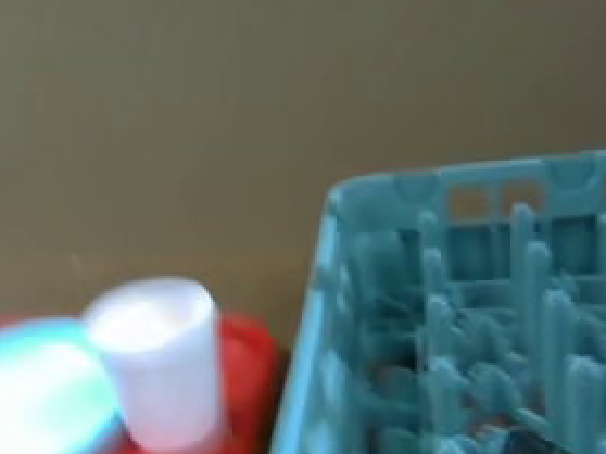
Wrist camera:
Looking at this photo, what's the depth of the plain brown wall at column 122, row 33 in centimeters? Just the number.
61.5
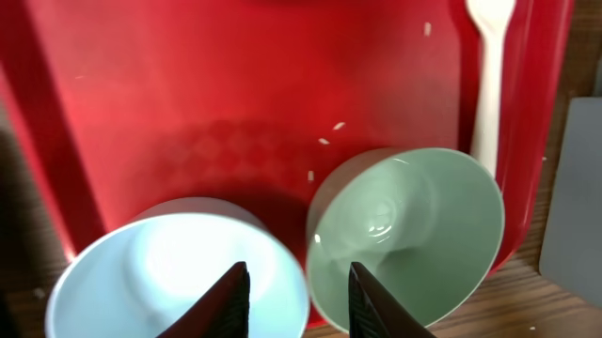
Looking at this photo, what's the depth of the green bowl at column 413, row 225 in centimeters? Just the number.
21.4
